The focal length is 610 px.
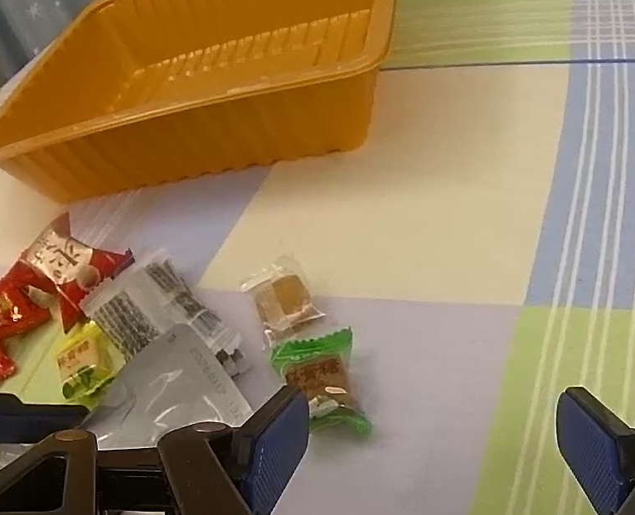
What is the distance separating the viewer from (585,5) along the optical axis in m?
0.35

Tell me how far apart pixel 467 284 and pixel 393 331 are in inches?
1.34

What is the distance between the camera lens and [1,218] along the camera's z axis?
40.6 centimetres

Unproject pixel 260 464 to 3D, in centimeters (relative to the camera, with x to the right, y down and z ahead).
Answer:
(-1.0, 3.4, 9.9)

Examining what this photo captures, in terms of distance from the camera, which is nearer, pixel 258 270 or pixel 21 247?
pixel 258 270

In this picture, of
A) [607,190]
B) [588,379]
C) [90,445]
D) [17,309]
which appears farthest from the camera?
[17,309]

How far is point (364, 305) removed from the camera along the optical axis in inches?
9.55

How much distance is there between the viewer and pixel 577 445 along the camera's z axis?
106 millimetres

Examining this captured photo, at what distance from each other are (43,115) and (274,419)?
36.6cm

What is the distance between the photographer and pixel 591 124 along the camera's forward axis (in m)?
0.27

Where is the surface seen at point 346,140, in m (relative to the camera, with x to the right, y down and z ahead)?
(0.014, -0.059, 0.309)

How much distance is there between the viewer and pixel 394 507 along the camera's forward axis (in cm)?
18.1

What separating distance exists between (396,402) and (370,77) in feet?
0.50

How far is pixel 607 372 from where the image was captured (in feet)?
0.61

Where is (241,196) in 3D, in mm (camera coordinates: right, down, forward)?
(-40, -31, 320)

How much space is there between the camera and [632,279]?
0.21 metres

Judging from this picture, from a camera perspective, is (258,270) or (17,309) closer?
(258,270)

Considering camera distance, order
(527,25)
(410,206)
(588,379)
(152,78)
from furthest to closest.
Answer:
(152,78)
(527,25)
(410,206)
(588,379)

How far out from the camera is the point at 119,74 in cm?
47.1

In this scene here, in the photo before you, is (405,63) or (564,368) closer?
(564,368)

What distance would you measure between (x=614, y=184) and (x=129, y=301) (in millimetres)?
213

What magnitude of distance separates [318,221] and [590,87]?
157 mm

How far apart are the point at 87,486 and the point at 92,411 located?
174 millimetres
